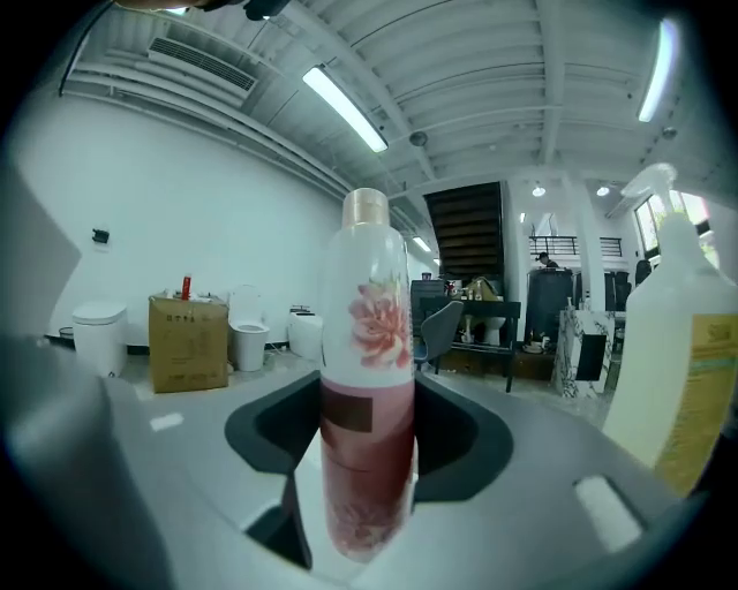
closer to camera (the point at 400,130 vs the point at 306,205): The point at 400,130.
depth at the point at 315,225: 2.7 metres.
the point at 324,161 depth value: 2.4 metres.
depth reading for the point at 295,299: 2.5 metres.
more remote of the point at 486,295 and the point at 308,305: The point at 308,305.
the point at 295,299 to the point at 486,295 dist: 2.6 metres.
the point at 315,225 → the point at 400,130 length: 1.8 metres.
